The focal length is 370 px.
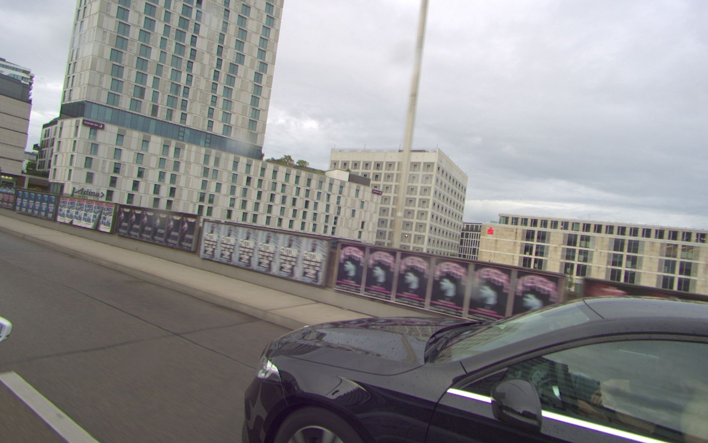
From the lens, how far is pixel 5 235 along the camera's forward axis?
11.3 meters

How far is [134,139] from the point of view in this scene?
3118 inches

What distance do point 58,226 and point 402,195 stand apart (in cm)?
1302

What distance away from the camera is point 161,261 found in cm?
938

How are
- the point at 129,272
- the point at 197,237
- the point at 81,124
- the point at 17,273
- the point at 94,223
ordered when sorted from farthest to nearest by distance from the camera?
the point at 81,124
the point at 94,223
the point at 197,237
the point at 129,272
the point at 17,273

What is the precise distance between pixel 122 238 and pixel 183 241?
10.1 feet

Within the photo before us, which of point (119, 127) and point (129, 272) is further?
point (119, 127)

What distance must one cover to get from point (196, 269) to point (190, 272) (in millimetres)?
541

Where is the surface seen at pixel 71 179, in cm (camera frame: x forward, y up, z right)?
(7497, 808, -5744)

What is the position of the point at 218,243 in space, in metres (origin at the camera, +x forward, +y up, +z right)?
(8.60, -0.49, -3.20)

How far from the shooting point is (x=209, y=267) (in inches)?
344

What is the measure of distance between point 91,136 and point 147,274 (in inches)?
3392

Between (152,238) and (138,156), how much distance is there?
82.4m

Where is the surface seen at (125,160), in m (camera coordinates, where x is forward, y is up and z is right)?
(78.45, 12.53, -48.74)

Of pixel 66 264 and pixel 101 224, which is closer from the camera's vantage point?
pixel 66 264

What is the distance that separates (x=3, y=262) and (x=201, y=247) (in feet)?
11.9

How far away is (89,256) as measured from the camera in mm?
8767

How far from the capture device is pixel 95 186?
249ft

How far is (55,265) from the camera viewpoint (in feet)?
25.5

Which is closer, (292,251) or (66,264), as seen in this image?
(292,251)

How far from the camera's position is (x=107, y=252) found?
32.1 ft

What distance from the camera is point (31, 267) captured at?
7211 millimetres

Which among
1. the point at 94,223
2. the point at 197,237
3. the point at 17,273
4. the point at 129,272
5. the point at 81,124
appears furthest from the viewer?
the point at 81,124
